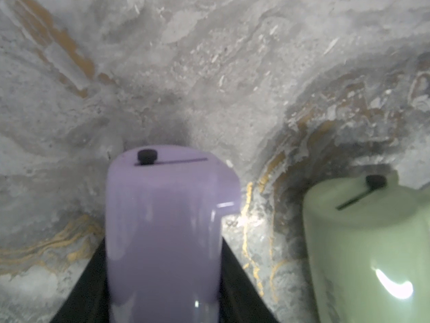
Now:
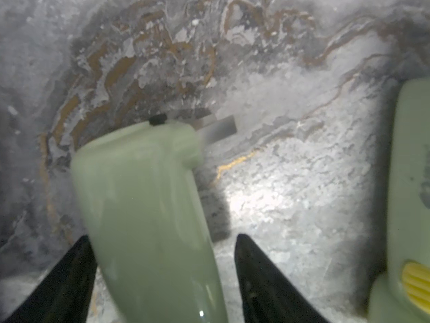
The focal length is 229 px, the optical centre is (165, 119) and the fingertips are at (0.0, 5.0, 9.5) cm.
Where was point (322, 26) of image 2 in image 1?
out of view
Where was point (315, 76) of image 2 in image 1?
out of view
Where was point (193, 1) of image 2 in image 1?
[389, 74]
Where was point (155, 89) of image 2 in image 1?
[347, 147]
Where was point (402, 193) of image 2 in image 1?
out of view
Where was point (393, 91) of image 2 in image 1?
out of view
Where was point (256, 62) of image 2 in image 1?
out of view
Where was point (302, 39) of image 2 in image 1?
out of view
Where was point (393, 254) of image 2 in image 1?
out of view
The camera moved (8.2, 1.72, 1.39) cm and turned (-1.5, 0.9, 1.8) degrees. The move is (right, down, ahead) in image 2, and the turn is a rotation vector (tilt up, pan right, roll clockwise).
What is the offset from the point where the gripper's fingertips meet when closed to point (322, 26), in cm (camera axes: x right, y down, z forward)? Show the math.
Same point in image 1: out of view, so can't triangulate
Depth by eye ≈ 8.9 cm
Right of the camera ≈ 6.1 cm
Down from the camera ≈ -3.4 cm
From the fingertips = (right, down, depth) - fingertips = (6.1, -3.4, 8.9) - (0.0, 5.0, 9.5) = (6.1, -8.4, -0.6) cm
If I closed now, would that point be between the fingertips? no
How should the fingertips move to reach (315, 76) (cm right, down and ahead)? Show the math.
Same point in image 1: out of view, so can't triangulate
Depth by eye ≈ 9.2 cm
Right of the camera = (x - centre x) · depth / focal length = (315 - 165) · 9.2 / 229 = 6.0 cm
Down from the camera = (y - centre y) · depth / focal length = (76 - 119) · 9.2 / 229 = -1.7 cm
From the fingertips = (right, down, depth) - fingertips = (6.0, -1.7, 9.2) - (0.0, 5.0, 9.5) = (6.0, -6.7, -0.3) cm
If I closed now, would that point be between the fingertips? no
